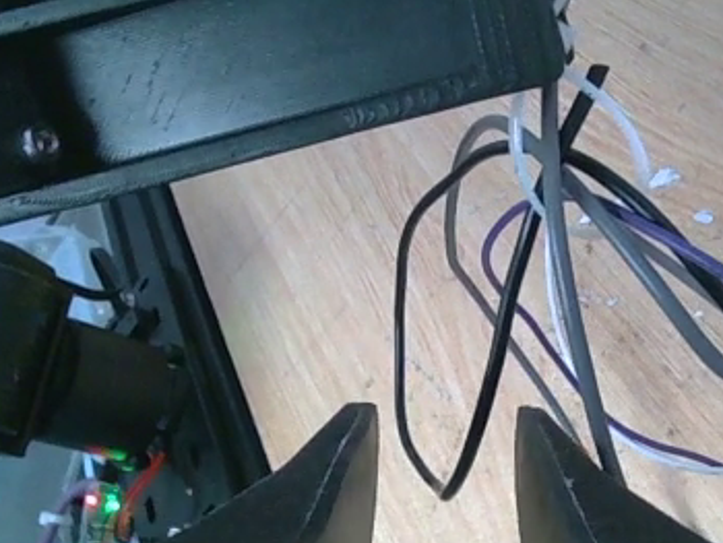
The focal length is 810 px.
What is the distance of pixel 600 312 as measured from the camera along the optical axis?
272mm

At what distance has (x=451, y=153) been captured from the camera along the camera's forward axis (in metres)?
0.364

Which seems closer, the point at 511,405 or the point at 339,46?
the point at 339,46

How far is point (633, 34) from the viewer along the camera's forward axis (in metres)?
0.310

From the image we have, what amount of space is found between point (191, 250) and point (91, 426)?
15.0 cm

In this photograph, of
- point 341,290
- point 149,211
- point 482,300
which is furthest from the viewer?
point 149,211

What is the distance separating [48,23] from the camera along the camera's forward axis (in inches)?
4.46

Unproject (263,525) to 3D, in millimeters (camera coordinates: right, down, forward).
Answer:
(-11, 28, 89)

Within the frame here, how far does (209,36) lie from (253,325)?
0.326 m

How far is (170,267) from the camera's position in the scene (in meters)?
0.515

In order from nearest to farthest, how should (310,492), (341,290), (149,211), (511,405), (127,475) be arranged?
(310,492) → (511,405) → (341,290) → (127,475) → (149,211)

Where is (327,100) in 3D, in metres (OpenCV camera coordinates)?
(-0.004, -0.023, 0.112)

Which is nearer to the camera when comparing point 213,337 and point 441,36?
point 441,36

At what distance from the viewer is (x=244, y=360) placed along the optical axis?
42.7 cm

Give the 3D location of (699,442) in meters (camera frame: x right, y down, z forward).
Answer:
(0.100, 0.051, 0.227)

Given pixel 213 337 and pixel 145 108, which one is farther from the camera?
pixel 213 337

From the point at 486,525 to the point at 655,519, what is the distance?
198 millimetres

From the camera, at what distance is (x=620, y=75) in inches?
12.04

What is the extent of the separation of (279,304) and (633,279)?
0.204 m

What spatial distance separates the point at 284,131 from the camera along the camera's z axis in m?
0.114

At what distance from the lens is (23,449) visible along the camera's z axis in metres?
0.385

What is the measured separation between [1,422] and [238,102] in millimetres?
298

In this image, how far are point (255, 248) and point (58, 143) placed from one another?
1.112 feet
